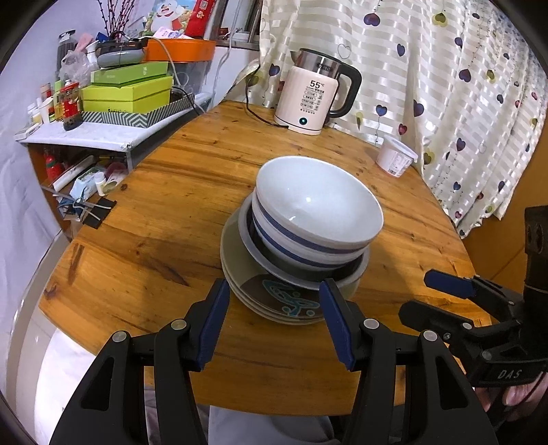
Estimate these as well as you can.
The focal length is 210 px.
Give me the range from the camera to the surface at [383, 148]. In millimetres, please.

roughly 496 millimetres

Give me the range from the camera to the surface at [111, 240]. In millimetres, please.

roughly 192 millimetres

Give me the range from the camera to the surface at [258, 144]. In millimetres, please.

roughly 415 millimetres

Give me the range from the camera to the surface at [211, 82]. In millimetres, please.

roughly 632 millimetres

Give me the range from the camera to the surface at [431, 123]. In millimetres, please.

roughly 516 millimetres

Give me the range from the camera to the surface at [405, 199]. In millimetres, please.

roughly 443 millimetres

